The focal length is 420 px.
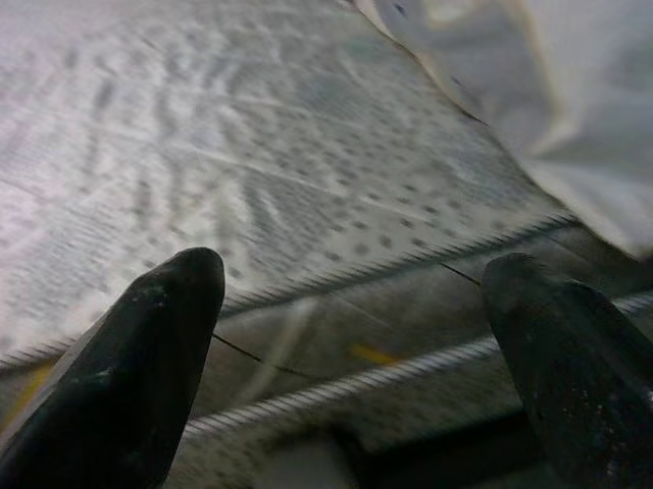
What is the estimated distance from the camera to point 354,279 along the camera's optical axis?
23.8 centimetres

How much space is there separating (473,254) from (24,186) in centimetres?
35.8

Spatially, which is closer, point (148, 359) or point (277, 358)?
point (148, 359)

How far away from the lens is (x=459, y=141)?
0.33 meters

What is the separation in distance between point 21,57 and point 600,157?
74.6cm

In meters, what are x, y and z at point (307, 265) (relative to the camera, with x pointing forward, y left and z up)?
(0.247, 0.013, -0.013)

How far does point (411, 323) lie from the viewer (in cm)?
24.8

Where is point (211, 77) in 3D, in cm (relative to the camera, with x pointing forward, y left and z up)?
(47.0, 13.3, 18.9)

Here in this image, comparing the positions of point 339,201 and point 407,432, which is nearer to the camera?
point 339,201

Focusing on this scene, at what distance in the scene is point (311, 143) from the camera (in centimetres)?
34.5

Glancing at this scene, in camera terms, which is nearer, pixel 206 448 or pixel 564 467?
pixel 564 467

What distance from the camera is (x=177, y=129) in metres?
0.39

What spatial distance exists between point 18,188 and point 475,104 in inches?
14.96

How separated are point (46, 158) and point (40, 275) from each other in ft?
0.54

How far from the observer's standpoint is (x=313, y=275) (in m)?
0.24

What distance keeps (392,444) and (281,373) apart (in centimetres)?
16.7

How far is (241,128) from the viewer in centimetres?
37.4

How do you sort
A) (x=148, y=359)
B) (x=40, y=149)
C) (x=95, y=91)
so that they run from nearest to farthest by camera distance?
(x=148, y=359)
(x=40, y=149)
(x=95, y=91)

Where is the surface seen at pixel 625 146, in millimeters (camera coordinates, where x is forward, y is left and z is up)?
(237, -170, 56)

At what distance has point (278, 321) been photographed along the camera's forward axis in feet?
0.77

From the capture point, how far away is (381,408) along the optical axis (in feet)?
0.95

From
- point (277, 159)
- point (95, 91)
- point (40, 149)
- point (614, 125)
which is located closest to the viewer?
point (614, 125)

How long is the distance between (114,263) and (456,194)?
228 mm
